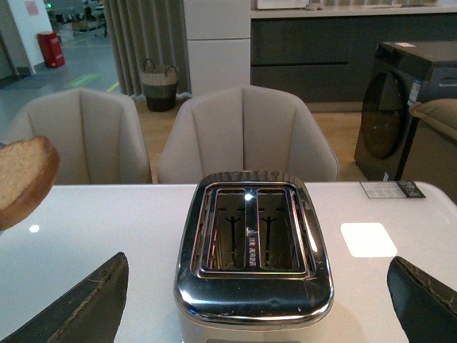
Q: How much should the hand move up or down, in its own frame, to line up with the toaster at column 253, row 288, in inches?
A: Shift 5.5 in down.
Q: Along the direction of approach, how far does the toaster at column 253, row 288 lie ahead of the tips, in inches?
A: It's 4.8 in.
